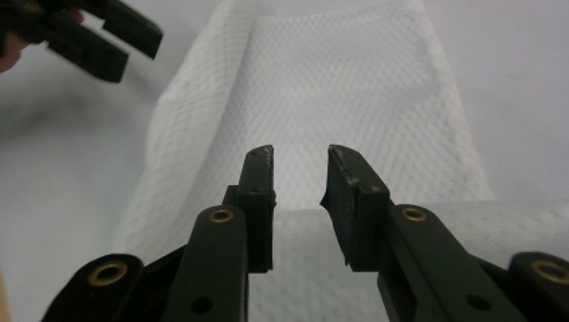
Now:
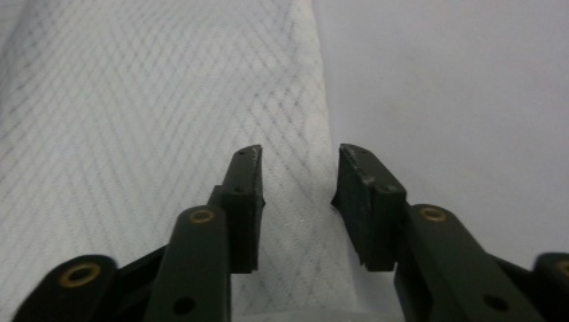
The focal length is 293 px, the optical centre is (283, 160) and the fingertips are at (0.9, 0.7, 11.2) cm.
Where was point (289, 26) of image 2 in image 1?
[427, 58]
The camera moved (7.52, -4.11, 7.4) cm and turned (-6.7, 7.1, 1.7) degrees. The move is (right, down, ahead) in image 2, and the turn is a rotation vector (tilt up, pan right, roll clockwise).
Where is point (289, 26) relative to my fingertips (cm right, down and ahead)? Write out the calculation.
Same point in image 1: (427, 58)
Lens distortion: small
Without the rotation = (427, 58) rotated by (6.7, -7.1, -1.7) degrees = (386, 20)
Shift in x = 386 - 289 = 97 px
Pixels from centre = 386 - 283 = 103 px
Depth = (focal length * move right - pixels from centre * move ahead) / shift = (293 * 7.52 - 103 * 7.4) / 97 = (2203.36 - 762.2) / 97 = 1441.16 / 97 = 14.9 cm
Right of the camera = (x - centre x) * depth / focal length = (289 - 283) * 14.9 / 293 = 0.3 cm
Down from the camera = (y - centre y) * depth / focal length = (26 - 160) * 14.9 / 293 = -6.8 cm
From the fingertips = (right, down, depth) - fingertips = (0.3, -6.8, 14.9) - (0.9, 0.7, 11.2) = (-0.6, -7.5, 3.7) cm
Between the fingers? no
